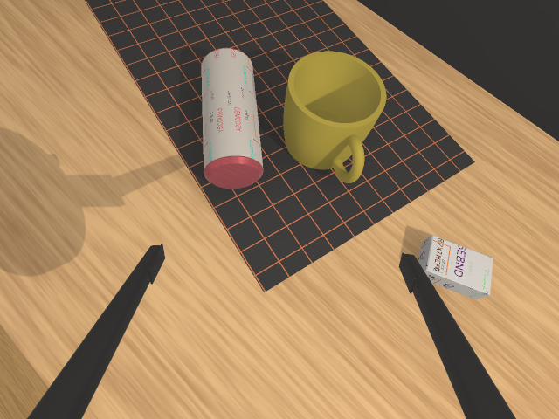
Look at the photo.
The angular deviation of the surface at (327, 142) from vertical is 2°.
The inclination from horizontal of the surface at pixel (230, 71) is 3°.
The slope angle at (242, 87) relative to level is 27°.
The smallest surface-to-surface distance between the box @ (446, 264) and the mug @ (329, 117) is 8.6 cm.
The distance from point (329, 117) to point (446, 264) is 18.8 cm.
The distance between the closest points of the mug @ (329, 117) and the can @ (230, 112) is 2.4 cm.
